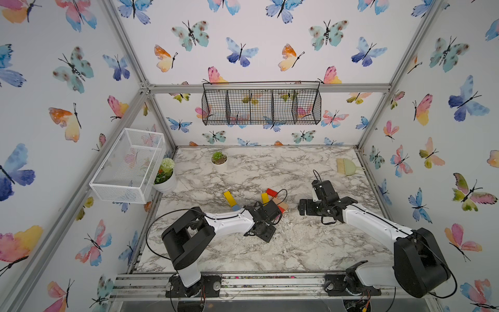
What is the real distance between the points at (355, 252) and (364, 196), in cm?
30.1
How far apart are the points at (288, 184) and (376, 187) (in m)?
0.505
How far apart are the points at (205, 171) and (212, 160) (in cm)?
10.5
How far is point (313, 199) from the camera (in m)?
0.807
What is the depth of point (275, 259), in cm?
82.2
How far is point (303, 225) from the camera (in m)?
0.916
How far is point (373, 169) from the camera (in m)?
1.148
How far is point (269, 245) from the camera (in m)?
0.857
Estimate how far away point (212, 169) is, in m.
1.121
